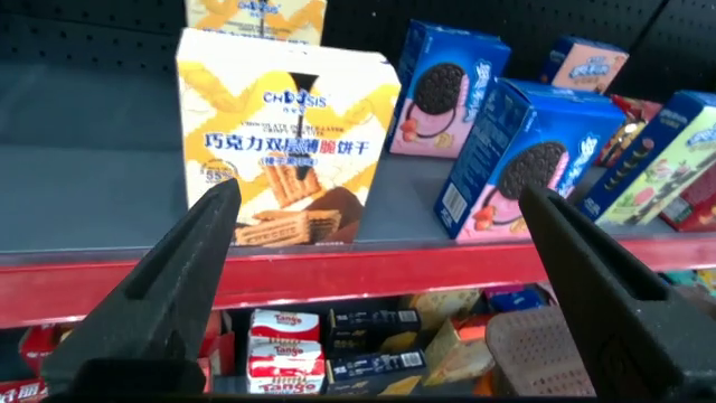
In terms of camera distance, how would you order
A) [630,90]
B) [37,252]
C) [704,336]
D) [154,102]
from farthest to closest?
[630,90] → [154,102] → [37,252] → [704,336]

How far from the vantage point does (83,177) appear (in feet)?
0.972

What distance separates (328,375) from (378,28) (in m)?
0.490

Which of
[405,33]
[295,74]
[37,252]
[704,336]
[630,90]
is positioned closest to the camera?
[704,336]

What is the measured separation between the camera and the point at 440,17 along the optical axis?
0.500m

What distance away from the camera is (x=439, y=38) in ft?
1.155

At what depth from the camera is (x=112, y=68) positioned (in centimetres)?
44.0

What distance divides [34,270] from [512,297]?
658 mm

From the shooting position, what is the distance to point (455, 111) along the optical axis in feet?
1.325

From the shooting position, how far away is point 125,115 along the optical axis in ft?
1.242

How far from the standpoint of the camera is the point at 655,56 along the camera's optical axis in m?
0.613

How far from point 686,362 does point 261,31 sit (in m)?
0.350

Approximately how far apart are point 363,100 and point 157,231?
0.180m

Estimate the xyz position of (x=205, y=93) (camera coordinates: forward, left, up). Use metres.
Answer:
(0.184, 0.076, 0.055)

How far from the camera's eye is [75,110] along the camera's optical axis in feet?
1.205

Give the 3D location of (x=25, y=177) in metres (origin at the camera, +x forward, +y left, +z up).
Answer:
(0.283, 0.259, 0.019)

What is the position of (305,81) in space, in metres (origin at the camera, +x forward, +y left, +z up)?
(0.193, 0.027, 0.064)

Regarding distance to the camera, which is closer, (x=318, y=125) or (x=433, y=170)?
(x=318, y=125)

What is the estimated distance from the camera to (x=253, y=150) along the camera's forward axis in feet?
0.698

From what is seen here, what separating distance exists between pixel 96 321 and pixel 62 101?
420 mm

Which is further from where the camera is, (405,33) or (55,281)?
(405,33)

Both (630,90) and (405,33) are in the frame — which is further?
(630,90)

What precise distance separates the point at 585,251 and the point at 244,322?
0.615 metres
